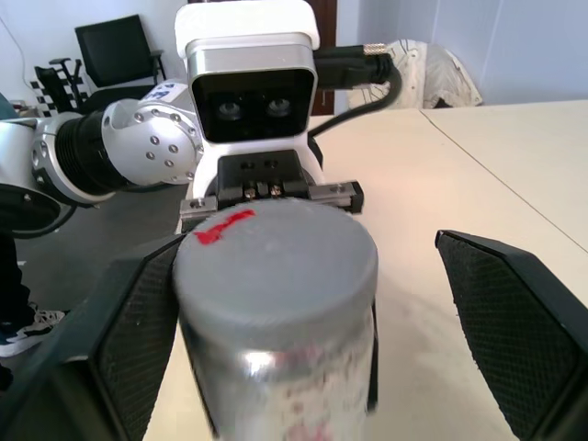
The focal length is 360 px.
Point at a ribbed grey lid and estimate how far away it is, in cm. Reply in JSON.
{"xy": [287, 277], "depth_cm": 7.4}
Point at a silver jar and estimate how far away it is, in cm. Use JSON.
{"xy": [277, 294], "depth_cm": 7.0}
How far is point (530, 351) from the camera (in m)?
0.065
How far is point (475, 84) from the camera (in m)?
1.156
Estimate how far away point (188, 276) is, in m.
0.079
